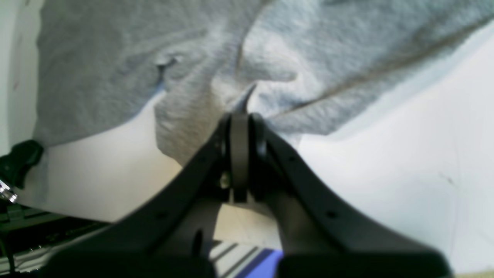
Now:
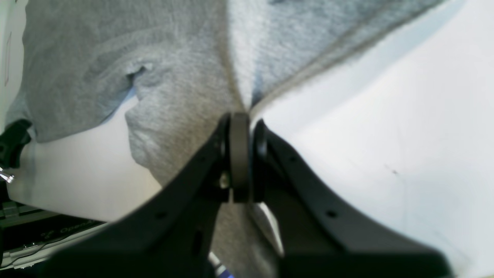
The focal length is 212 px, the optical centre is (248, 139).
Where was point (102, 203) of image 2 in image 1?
[121, 205]
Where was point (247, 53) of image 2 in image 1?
[284, 56]
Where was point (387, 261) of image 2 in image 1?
on the gripper
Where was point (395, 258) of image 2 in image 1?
on the gripper
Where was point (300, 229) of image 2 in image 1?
on the gripper
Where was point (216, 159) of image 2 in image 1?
on the gripper
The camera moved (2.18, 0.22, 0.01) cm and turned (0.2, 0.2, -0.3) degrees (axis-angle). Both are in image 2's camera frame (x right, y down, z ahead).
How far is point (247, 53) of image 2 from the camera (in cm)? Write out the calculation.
In image 1: (284, 56)
Lens distortion: small
With the camera's turn undone = (284, 56) rotated by (-0.2, -0.2, 0.3) degrees = (284, 57)
Disparity in x = 284 − 247 = 37 px
Pixels from centre = 284 − 248 = 36 px
Depth = (focal length × move right − pixels from centre × move ahead) / disparity = (212 × 2.18 − 36 × 0.01) / 37 = (462.16 − 0.36) / 37 = 461.8 / 37 = 12.5 cm
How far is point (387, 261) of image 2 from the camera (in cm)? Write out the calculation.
In image 1: it moves with the camera, so can't triangulate
Depth by eye ≈ 3.8 cm
